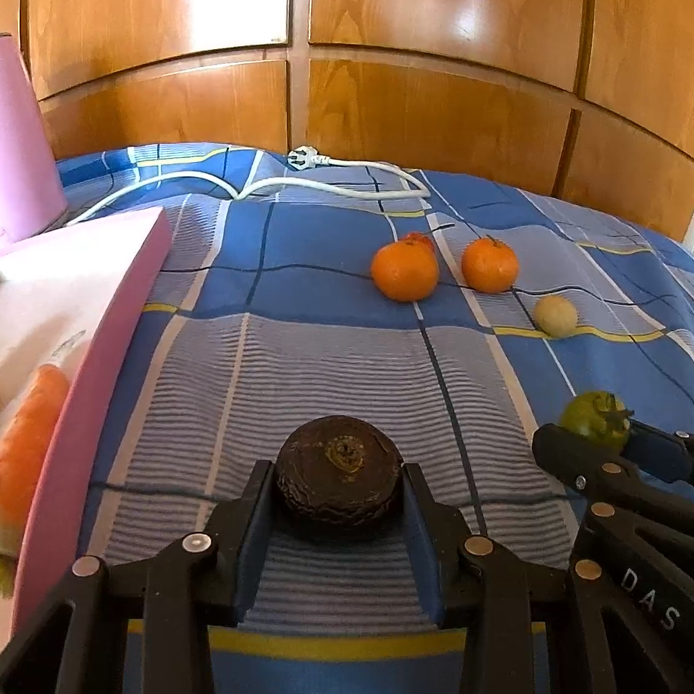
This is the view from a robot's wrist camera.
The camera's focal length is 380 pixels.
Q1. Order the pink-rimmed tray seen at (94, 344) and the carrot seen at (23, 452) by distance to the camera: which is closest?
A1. The carrot is closer to the camera.

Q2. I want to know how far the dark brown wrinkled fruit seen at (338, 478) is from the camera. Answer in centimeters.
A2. The camera is 10.6 cm from the dark brown wrinkled fruit seen at (338, 478).

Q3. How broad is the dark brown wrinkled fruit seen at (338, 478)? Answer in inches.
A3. 1.5 in, roughly.

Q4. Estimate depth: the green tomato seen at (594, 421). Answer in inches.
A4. Somewhere near 4.8 in.

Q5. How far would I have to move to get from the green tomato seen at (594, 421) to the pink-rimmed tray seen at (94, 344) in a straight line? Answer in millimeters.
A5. 197 mm or so.

